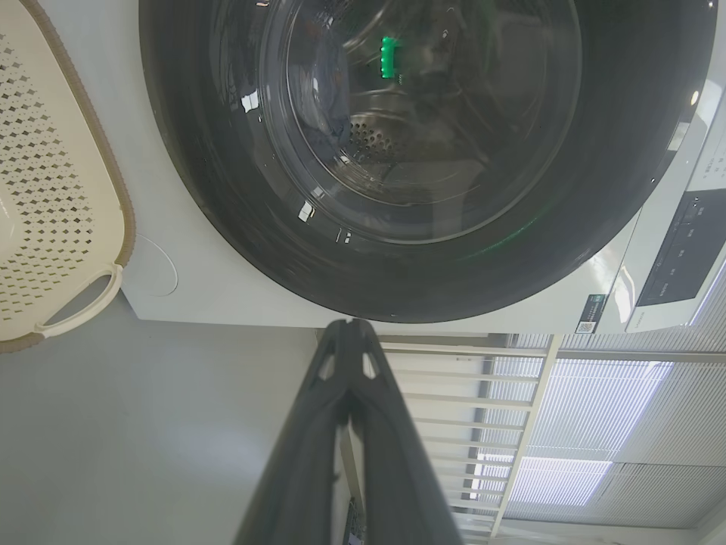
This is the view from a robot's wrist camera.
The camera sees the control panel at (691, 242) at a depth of 0.387 meters.
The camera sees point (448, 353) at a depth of 1.600 meters.
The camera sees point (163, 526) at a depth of 0.648 meters.
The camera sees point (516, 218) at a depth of 0.370 meters.
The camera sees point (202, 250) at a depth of 0.459 meters.
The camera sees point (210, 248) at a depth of 0.457 meters.
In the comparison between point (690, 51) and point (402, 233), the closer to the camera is point (690, 51).
